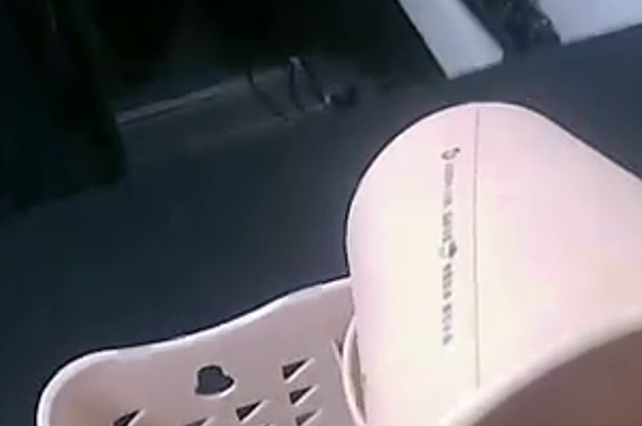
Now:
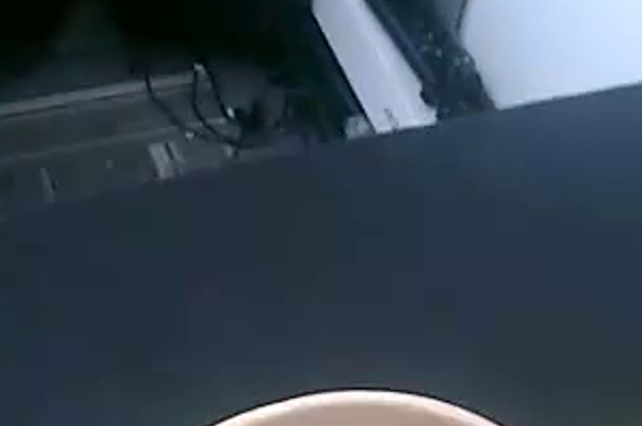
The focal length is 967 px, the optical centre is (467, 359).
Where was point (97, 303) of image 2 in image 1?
[259, 226]
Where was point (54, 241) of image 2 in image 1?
[219, 181]
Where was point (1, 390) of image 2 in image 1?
[194, 297]
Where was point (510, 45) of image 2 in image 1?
[584, 2]
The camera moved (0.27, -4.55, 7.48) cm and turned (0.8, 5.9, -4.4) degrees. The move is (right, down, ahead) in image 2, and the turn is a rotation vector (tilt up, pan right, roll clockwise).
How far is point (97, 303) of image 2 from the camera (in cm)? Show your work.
In image 1: (259, 226)
Lens distortion: small
Without the rotation = (259, 226) rotated by (-0.8, -5.9, 4.4) degrees = (163, 216)
Parallax in y = 216 - 303 = -87 px
Pixels from centre = 216 - 359 = -143 px
Depth = (focal length × move down - pixels from centre × move ahead) / parallax = (967 × (-4.55) - (-143) × 7.48) / (-87) = (-4399.85 - (-1069.64)) / (-87) = -3330.21 / (-87) = 38.3 cm
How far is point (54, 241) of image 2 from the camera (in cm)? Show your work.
In image 1: (219, 181)
Lens distortion: small
Without the rotation = (219, 181) rotated by (-0.8, -5.9, 4.4) degrees = (125, 167)
Parallax in y = 167 - 241 = -74 px
Pixels from centre = 167 - 359 = -192 px
Depth = (focal length × move down - pixels from centre × move ahead) / parallax = (967 × (-4.55) - (-192) × 7.48) / (-74) = (-4399.85 - (-1436.16)) / (-74) = -2963.69 / (-74) = 40.0 cm
